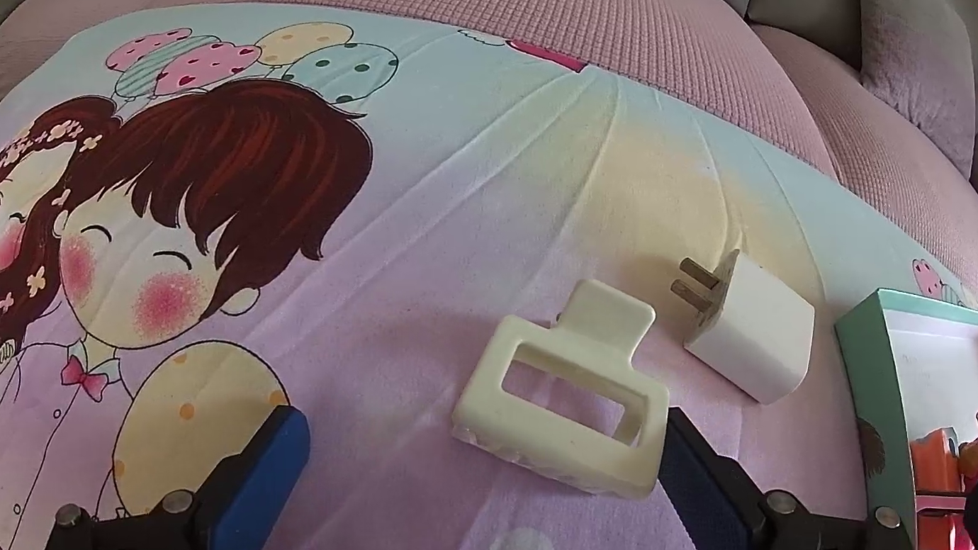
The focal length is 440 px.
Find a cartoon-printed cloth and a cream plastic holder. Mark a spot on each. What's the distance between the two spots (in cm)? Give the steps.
Cartoon-printed cloth: pixel (219, 214), depth ≈ 13.8 cm
Cream plastic holder: pixel (589, 348), depth ≈ 10.8 cm
Gap in the image plane ≈ 13.0 cm
Depth gap = 13.8 - 10.8 = 3.0 cm
Total distance = √(gap in the image plane² + depth gap²) = √(13.0² + 3.0²) = 13.3 cm
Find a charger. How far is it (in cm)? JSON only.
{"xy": [754, 326], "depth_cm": 12.1}
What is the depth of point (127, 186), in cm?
13.7
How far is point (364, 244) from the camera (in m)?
0.141
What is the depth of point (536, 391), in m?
0.125
